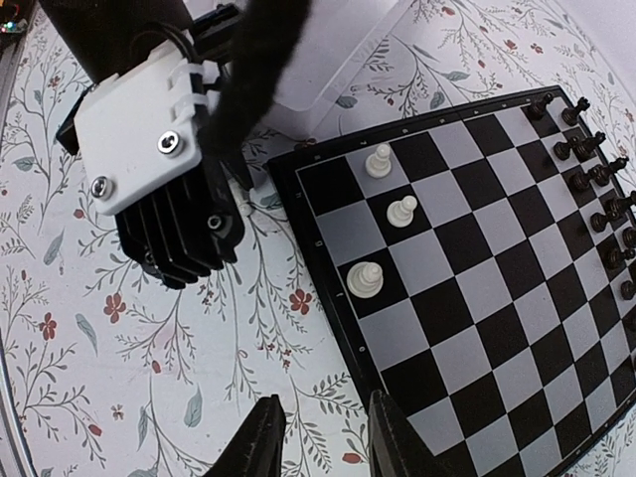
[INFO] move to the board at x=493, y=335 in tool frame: 10.3cm to the right; 4.3cm down; 7.4cm forward.
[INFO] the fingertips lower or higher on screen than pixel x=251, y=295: Lower.
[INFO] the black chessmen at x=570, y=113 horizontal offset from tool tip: 21.7cm to the right.
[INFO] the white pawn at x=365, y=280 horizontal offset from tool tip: 2.3cm to the right.
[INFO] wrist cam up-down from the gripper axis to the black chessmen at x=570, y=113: 8.7cm up.
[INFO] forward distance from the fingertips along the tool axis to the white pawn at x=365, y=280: 8.7cm.
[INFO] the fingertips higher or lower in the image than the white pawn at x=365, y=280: Lower.
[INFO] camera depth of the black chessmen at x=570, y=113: 22.4cm.
